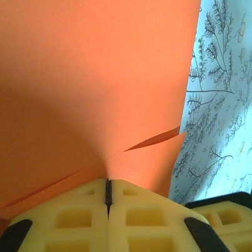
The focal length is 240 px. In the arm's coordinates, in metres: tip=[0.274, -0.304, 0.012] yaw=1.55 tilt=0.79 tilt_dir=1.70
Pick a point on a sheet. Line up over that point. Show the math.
Sheet: pixel (76, 58)
Spot straight below the gripper: (103, 189)
Gap right in the image ≈ -0.011 m
Gap up in the image ≈ 0.052 m
Image right, in the arm's axes = (cos(yaw), sin(yaw)) = (cos(1.55), sin(1.55)) = (0.021, 1.000)
Image up, in the arm's axes = (-sin(yaw), cos(yaw)) = (-1.000, 0.021)
Move = gap right × image right + gap up × image up = -0.011 × (0.021, 1.000) + 0.052 × (-1.000, 0.021) = (-0.052, -0.010) m
Goal = tip + move = (0.274, -0.304) + (-0.052, -0.010) = (0.222, -0.314) m
Length of the move = √((-0.052)² + (-0.010)²) = 0.053 m
Lined up to begin with (within 0.02 m)? 0.053 ≥ 0.02, so no
